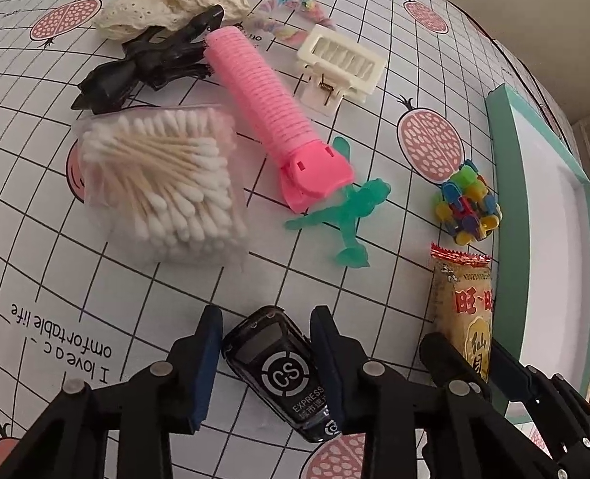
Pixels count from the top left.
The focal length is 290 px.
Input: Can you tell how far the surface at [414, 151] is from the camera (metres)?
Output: 0.184 m
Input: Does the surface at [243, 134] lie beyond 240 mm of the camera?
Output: Nope
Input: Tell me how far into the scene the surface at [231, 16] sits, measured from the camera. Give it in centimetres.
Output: 15.7 cm
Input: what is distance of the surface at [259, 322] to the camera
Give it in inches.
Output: 4.4 in
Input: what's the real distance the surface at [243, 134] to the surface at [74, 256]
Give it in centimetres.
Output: 11.1 cm
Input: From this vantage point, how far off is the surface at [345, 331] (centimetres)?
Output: 14.5 cm
